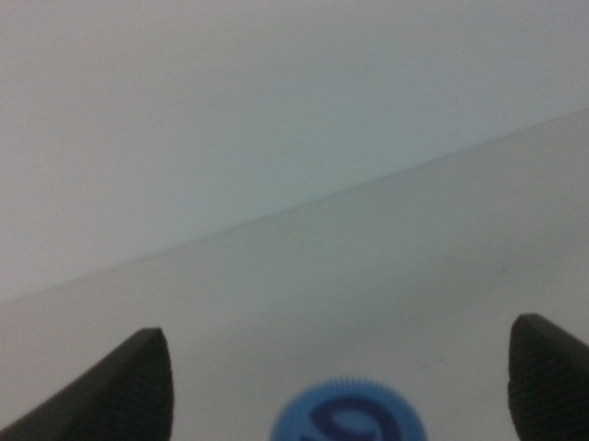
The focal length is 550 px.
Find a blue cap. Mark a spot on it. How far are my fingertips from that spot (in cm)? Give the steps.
Where the fingertips would meet: at (343, 364), depth ≈ 11.9 cm
Blue cap: at (347, 409), depth ≈ 33.3 cm
Forward = object depth - fingertip depth = 33.3 - 11.9 = 21.4 cm
Right of the fingertips ≈ 1.0 cm
Down from the fingertips ≈ 8.3 cm
Straight-line distance = √(forward² + right² + down²) = √(21.4² + 1.0² + 8.3²) = 23.0 cm
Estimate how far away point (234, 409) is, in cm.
33.7
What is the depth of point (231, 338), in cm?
39.3
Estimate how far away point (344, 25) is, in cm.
44.9
